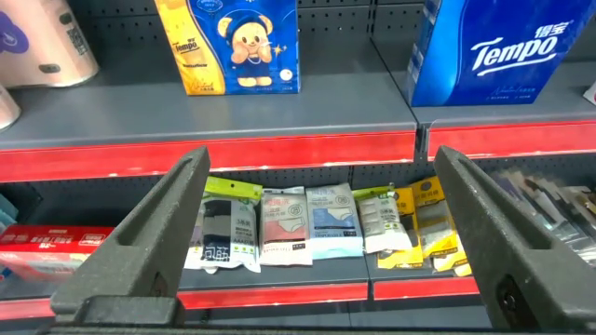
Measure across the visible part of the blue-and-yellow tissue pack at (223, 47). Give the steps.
True size: about 16.1 cm
Edge pixels: (170, 47), (297, 47)
Apparent size = 297 - 170 = 127 px
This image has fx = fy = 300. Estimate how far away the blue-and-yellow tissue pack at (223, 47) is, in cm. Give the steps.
Depth = focal length * true size / apparent size = 300 * 16.1 / 127 = 38.0 cm
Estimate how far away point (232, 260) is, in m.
0.684
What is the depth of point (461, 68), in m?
0.367
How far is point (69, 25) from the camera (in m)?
0.439
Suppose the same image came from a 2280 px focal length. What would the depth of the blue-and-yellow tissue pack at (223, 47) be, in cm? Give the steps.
Depth = focal length * true size / apparent size = 2280 * 16.1 / 127 = 289.0 cm
